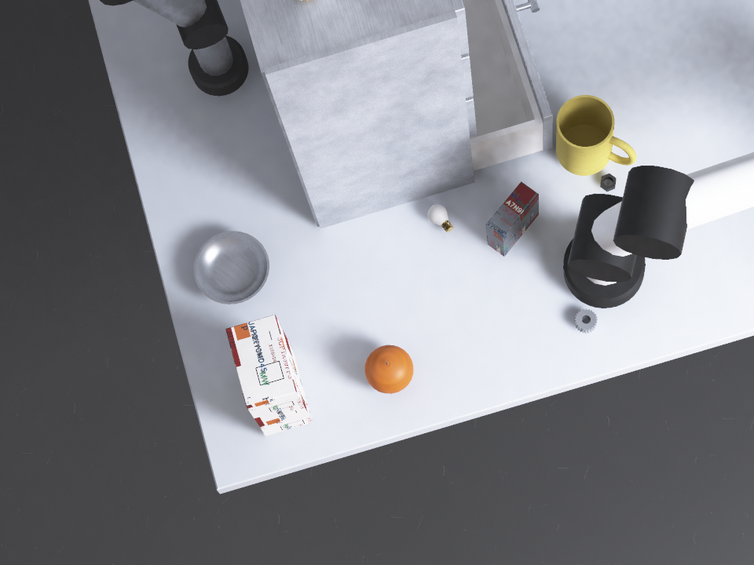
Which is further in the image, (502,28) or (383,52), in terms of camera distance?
(502,28)

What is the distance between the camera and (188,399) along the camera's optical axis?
3.323m

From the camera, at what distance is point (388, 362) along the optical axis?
242.0 cm

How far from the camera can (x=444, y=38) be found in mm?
2079

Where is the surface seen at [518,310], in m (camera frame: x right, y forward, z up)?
(0.181, 2.484, -0.036)

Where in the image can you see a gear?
(587, 326)

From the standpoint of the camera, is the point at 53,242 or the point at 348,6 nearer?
the point at 348,6

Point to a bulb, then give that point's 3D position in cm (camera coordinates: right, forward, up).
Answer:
(440, 217), at (8.1, 250.4, 8.3)

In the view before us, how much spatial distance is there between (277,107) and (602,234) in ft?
1.425

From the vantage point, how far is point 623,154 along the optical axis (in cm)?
253.1

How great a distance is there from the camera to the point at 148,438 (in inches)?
130.30

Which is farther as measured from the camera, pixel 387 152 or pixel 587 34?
pixel 587 34

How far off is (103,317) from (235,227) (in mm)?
889

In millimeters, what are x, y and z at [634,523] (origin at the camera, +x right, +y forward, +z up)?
(423, 3201, -396)

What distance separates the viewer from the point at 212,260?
253.1cm

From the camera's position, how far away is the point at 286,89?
2.087m

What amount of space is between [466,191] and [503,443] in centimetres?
82.5

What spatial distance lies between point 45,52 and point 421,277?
128.5 cm

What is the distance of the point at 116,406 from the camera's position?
3.330m
